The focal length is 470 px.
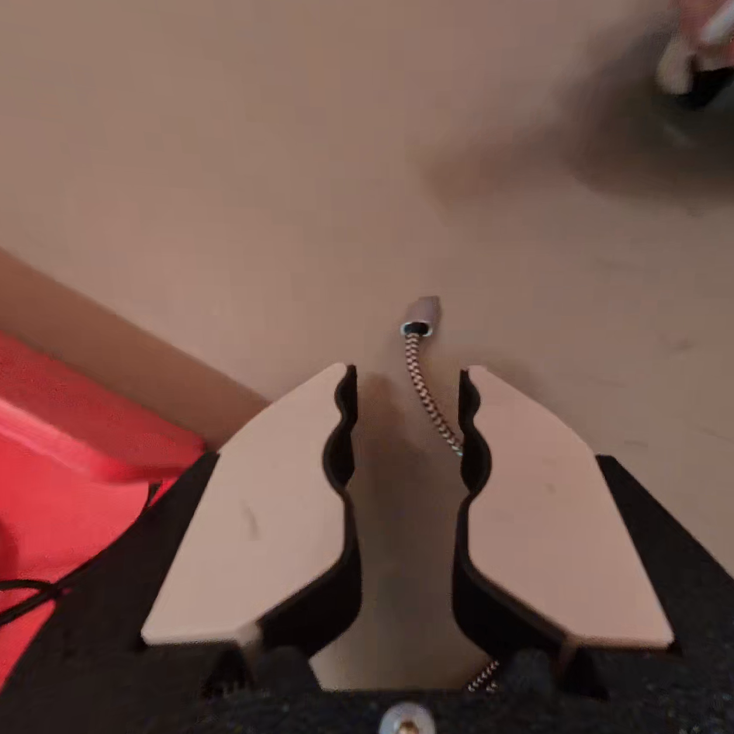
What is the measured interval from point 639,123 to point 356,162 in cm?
12.2

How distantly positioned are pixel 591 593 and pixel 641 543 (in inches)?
0.55

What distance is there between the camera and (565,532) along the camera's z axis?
0.233 ft

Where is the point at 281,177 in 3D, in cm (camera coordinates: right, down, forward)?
(-3.0, -6.8, 18.5)

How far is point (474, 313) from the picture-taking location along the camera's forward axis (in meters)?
0.19

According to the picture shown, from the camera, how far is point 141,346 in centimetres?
17.8

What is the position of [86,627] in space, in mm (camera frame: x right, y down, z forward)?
(-37, 35, 63)

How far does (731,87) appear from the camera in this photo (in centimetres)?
20.3

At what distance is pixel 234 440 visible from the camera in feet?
0.32

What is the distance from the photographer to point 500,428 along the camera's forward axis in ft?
0.32

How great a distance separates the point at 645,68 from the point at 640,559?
0.22 meters

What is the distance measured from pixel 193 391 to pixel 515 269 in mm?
134

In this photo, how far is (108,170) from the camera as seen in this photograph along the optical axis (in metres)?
0.18

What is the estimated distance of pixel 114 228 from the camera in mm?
179

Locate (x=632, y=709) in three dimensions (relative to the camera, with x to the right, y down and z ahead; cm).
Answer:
(3.1, 4.0, 4.8)

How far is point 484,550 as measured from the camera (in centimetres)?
6.9
